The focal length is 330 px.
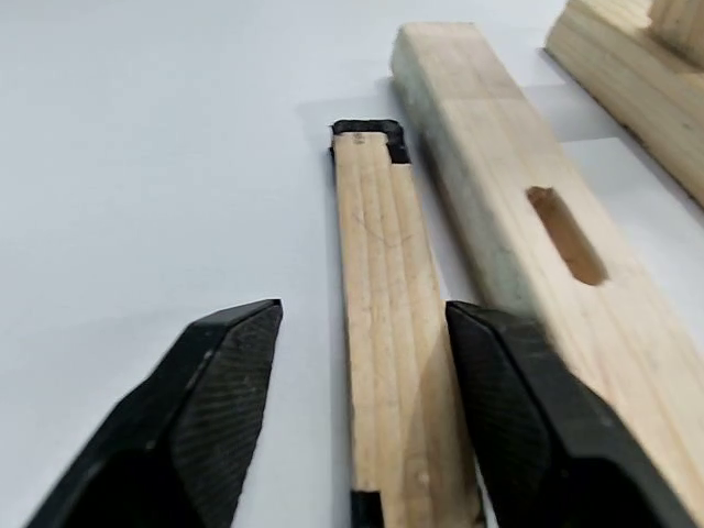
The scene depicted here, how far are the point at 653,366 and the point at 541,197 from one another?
5.3 centimetres

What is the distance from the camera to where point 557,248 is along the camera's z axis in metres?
0.097

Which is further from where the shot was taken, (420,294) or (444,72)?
(444,72)

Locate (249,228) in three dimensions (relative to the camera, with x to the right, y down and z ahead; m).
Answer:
(-0.036, -0.019, 0.110)

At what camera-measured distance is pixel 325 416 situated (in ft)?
0.278

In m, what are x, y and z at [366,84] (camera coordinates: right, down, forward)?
(0.004, -0.092, 0.151)

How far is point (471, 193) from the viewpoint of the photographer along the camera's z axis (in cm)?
10.2

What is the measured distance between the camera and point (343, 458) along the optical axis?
8.0 cm

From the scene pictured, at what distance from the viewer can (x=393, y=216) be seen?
102mm

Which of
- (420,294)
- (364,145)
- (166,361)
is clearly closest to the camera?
(166,361)

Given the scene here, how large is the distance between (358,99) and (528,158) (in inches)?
3.11

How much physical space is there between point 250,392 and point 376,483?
33 millimetres

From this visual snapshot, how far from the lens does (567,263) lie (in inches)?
3.71

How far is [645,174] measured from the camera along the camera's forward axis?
13.8cm

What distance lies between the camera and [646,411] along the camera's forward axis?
6.9 centimetres

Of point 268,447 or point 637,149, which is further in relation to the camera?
point 637,149

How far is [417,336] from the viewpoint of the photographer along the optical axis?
84 mm

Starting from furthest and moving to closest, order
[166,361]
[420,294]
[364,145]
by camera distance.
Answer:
[364,145]
[420,294]
[166,361]

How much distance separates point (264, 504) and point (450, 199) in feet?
0.341

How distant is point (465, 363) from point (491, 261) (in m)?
0.033

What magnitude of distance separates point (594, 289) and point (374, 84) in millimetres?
126

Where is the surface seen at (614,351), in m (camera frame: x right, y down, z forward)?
(0.058, 0.014, 0.075)

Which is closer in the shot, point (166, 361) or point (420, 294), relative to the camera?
point (166, 361)
